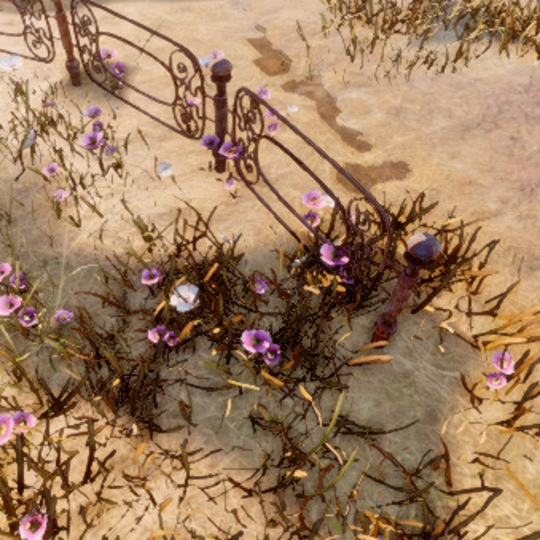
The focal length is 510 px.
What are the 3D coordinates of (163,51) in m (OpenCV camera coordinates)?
(-1.22, -2.42, 5.68)

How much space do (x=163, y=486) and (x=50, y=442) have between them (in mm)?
668

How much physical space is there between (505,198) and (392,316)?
1.94 metres

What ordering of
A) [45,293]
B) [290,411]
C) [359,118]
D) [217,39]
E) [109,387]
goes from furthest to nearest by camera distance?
[217,39] → [359,118] → [45,293] → [109,387] → [290,411]

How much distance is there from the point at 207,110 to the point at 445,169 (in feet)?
7.25

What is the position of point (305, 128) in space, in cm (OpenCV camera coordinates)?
(29, -131, 488)

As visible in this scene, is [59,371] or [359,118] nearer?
[59,371]

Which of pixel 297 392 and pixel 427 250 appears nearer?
pixel 427 250

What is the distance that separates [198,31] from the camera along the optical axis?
600cm

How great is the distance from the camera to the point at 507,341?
3098 mm

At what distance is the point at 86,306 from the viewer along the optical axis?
345 centimetres

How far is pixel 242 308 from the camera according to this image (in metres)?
3.40

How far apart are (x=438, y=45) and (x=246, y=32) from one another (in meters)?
2.10

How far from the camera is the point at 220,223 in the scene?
157 inches

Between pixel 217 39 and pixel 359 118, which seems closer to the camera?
pixel 359 118

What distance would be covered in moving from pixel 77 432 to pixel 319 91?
4.02 m

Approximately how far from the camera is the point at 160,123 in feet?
15.6

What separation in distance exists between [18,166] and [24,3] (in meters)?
3.20

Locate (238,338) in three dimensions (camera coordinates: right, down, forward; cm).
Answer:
(-23, 46, 335)

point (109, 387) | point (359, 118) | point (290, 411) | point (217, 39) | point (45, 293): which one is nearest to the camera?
point (290, 411)

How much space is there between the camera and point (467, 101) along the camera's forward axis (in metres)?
5.33

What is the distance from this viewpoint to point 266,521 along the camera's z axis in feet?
8.27

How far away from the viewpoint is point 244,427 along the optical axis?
2976mm
